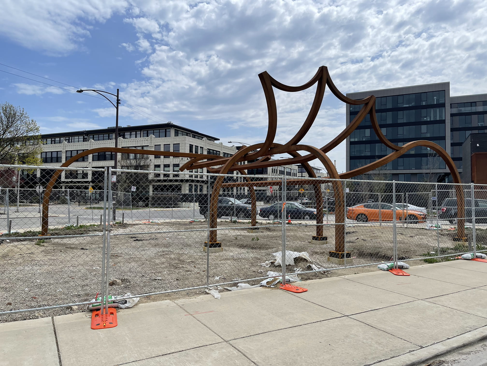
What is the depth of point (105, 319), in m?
4.65
